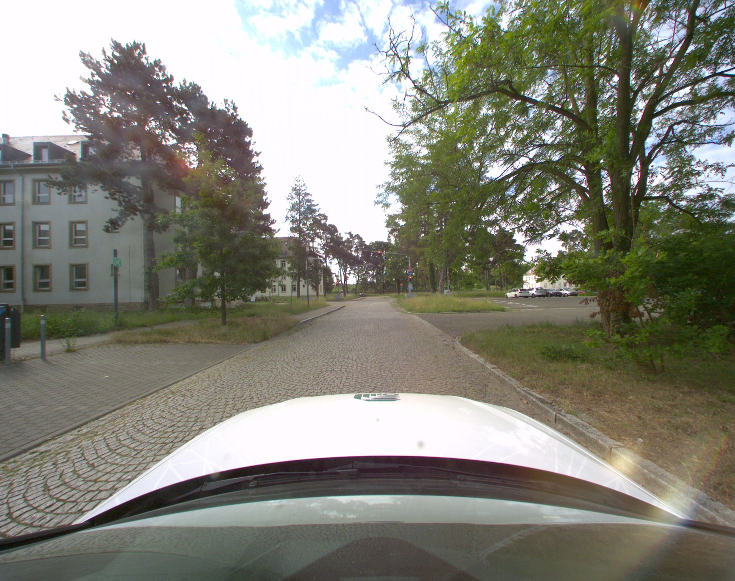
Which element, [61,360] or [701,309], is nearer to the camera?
[701,309]

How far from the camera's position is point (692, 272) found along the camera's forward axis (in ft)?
18.9

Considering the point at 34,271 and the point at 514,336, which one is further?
the point at 34,271

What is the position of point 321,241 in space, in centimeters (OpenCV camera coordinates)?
(-1146, -1035, 6120)

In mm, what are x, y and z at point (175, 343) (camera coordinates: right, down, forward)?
(-6540, 1805, 9122)

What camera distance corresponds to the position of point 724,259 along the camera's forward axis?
5.06m

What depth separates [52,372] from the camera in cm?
593

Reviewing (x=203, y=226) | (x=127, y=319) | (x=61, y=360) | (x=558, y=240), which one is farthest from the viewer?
(x=127, y=319)

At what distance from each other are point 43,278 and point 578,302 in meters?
36.4

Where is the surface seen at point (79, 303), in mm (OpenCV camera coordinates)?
(-23582, 1132, 22149)

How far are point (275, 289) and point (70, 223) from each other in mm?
57082

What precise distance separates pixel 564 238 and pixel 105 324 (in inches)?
639

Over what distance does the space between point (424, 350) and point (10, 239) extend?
115ft

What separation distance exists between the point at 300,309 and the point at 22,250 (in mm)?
23510

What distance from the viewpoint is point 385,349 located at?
7277 mm

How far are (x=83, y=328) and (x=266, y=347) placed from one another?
27.7 feet

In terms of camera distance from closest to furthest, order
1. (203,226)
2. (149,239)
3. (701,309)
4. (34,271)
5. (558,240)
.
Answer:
(558,240) → (701,309) → (203,226) → (149,239) → (34,271)

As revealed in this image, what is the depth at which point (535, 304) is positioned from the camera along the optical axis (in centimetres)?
2281

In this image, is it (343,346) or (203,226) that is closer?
(343,346)

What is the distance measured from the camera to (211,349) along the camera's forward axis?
8.33 meters

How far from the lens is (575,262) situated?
3.89 m

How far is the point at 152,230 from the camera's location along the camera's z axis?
1922 cm

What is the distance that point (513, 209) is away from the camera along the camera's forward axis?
5022 millimetres
